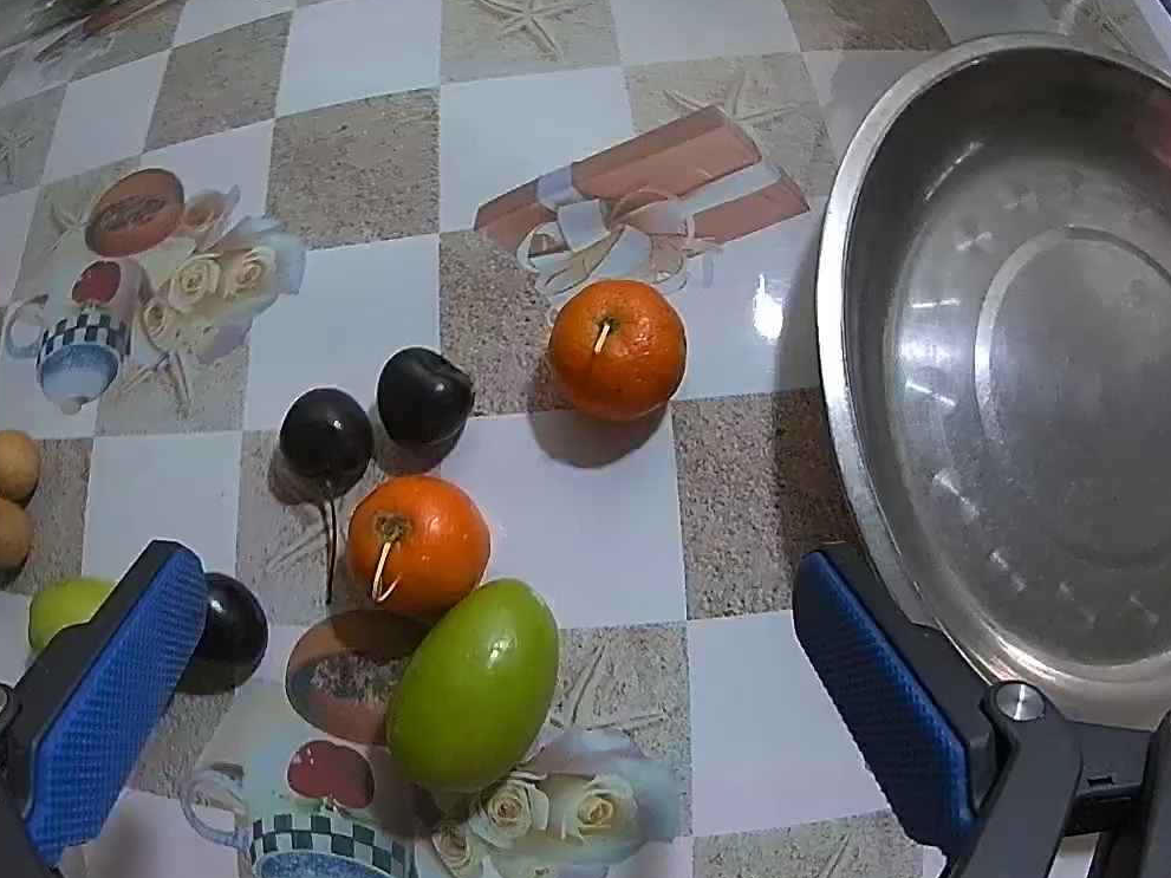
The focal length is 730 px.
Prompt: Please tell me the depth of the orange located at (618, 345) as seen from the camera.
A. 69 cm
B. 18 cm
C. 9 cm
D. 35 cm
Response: B

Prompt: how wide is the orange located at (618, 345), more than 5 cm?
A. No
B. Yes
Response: A

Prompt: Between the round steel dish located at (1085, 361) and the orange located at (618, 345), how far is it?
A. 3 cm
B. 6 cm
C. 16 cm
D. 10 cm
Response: C

